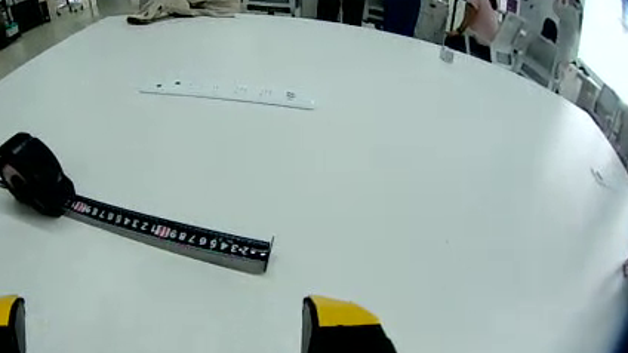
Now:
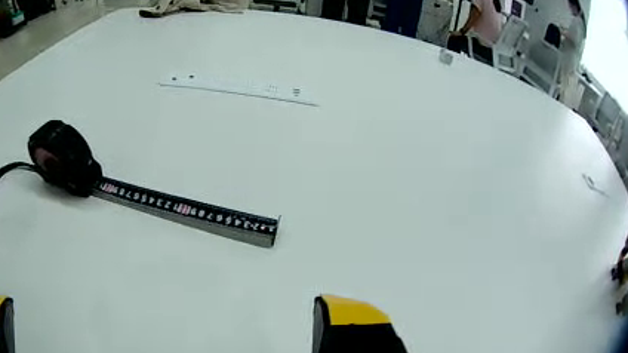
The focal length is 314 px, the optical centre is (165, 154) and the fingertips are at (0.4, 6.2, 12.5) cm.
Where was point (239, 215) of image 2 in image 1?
[225, 238]
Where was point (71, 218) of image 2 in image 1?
[43, 240]
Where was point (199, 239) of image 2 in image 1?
[181, 264]
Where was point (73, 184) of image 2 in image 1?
[41, 203]
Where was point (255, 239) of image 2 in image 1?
[245, 265]
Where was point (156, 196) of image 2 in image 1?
[132, 217]
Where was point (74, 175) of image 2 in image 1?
[42, 194]
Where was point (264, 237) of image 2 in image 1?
[255, 263]
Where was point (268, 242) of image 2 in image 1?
[260, 268]
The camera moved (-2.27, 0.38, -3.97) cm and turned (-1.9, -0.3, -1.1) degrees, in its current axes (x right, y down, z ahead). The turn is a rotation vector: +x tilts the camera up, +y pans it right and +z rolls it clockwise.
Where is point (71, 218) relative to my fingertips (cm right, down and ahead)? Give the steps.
Match in image 1: (43, 240)
Lens distortion: too large to triangulate
Depth ≈ 35.4 cm
Right of the camera ≈ -11.1 cm
Down from the camera ≈ 7.6 cm
From the fingertips = (right, down, depth) − fingertips = (-11.1, 7.6, 35.4) − (0.4, 6.2, 12.5) = (-11.5, 1.4, 22.9) cm
Between the fingers? no
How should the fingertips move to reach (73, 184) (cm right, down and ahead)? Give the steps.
Match in image 1: (41, 203)
Lens distortion: too large to triangulate
Depth ≈ 36.6 cm
Right of the camera ≈ -11.2 cm
Down from the camera ≈ 3.7 cm
From the fingertips = (right, down, depth) − fingertips = (-11.2, 3.7, 36.6) − (0.4, 6.2, 12.5) = (-11.6, -2.5, 24.1) cm
Between the fingers? no
